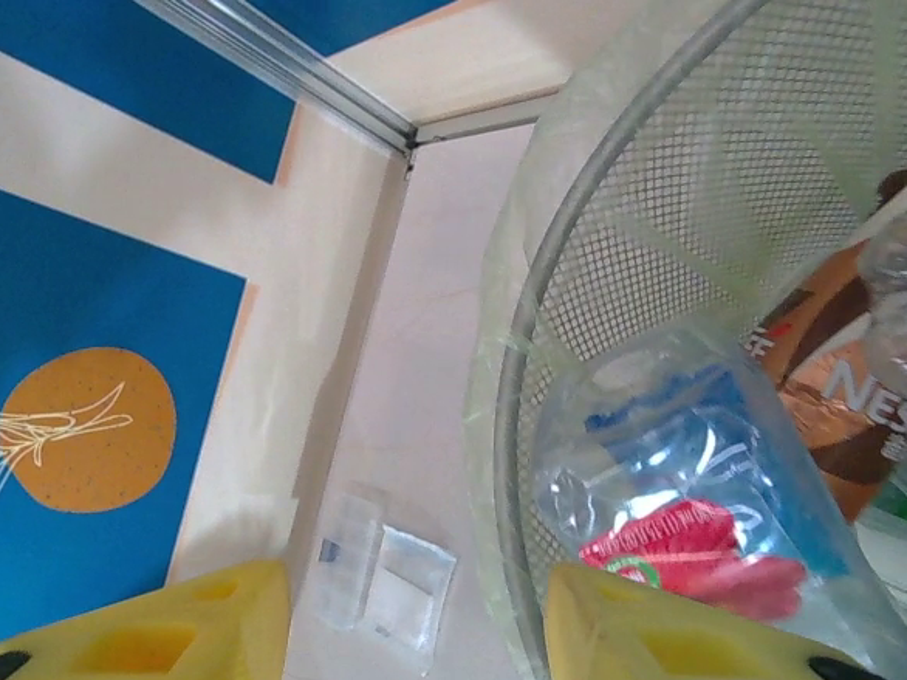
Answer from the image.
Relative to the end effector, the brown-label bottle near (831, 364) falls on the right.
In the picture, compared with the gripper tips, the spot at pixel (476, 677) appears lower.
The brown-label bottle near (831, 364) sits 183 millimetres from the camera.
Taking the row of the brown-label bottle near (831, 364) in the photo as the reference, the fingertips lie below it.
